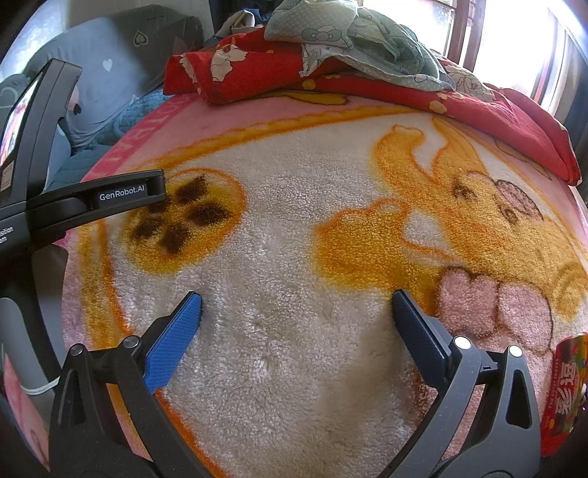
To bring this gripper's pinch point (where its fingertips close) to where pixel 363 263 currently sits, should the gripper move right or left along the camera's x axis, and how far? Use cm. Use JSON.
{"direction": "right", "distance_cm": 3.2}

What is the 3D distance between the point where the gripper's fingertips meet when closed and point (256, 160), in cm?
9.1

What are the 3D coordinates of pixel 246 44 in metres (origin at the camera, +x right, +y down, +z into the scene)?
(-0.068, -0.268, 0.232)

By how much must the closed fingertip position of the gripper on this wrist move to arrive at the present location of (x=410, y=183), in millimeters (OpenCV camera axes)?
(77, -70, 5)

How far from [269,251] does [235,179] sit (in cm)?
5.7

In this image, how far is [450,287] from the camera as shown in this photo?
10.1cm

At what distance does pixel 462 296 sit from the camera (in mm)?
98

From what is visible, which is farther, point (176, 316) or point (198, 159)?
point (198, 159)

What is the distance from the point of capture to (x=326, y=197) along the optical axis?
0.125m

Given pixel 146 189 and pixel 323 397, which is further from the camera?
pixel 146 189

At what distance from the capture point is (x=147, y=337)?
0.066 m

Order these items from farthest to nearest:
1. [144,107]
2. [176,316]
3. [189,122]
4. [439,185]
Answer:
[144,107], [189,122], [439,185], [176,316]

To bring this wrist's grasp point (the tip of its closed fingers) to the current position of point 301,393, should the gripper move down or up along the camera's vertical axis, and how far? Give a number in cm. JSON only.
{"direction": "down", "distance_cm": 3.0}

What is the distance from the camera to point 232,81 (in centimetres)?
19.2

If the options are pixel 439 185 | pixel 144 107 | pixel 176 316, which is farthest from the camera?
pixel 144 107

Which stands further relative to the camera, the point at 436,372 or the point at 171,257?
the point at 171,257

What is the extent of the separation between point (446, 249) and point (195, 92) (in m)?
0.336

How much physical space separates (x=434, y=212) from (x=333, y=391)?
11.6cm

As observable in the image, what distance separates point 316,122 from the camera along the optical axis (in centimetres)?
17.5

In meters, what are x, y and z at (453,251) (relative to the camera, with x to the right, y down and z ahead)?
(0.095, 0.010, 0.110)

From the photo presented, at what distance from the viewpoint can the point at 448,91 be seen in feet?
0.672

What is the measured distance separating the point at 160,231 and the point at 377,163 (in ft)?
0.477

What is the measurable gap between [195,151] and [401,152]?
0.525 ft

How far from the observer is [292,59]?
19.6cm

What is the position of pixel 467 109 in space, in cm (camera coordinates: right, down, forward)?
(22.4, -16.2, 19.4)

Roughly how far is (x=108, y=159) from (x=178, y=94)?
156mm

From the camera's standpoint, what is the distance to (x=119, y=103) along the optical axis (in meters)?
0.468
